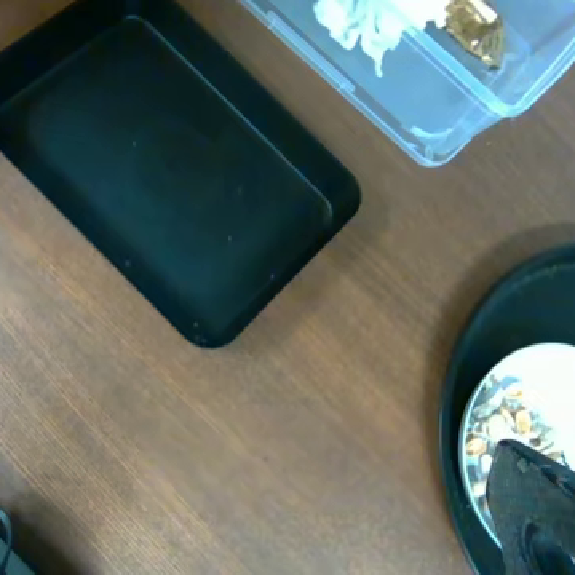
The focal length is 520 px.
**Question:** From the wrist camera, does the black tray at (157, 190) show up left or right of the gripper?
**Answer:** left

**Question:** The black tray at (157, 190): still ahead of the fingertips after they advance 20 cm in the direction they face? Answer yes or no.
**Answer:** yes

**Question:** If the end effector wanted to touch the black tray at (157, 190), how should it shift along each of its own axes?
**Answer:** left by 6.9 cm, down by 4.1 cm, forward by 33.8 cm

